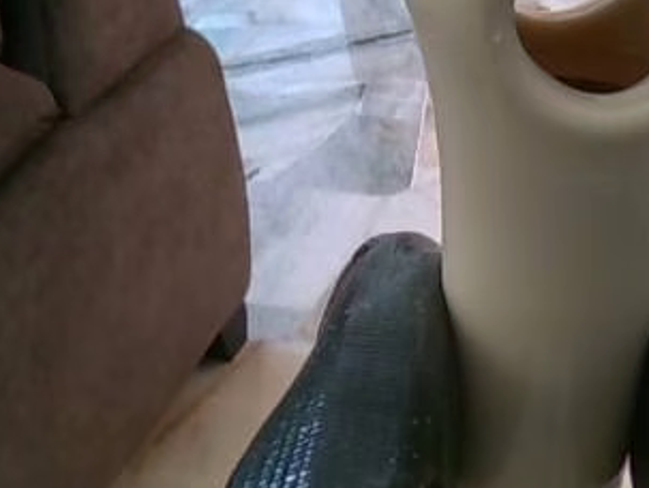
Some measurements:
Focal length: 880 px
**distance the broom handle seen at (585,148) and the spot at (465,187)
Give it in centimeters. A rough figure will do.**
1 cm

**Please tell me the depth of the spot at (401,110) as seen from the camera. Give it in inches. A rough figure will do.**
64 in

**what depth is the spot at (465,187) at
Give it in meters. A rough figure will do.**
0.07 m

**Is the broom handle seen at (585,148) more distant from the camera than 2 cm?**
yes

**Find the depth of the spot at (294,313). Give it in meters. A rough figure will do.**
1.23 m

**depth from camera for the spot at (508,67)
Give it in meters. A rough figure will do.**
0.06 m

